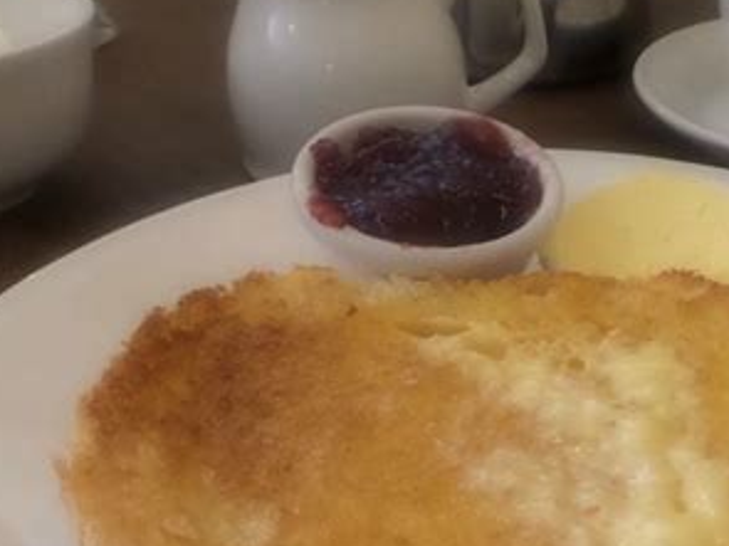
For the pat of butter located at (665,231) versus the spot at pixel (478,487), closer to the camera is the spot at pixel (478,487).
For the white milk jug located at (349,16) versus the spot at pixel (38,413), closer to the camera is the spot at pixel (38,413).
Measured in 3D, the distance from the pat of butter located at (665,231) to the white milk jug located at (349,16) is ten centimetres.
The white ceramic dish located at (416,255) appears at a camera distance of forty-five centimetres.
The distance from the camera to the spot at pixel (105,297) is forty-five centimetres.
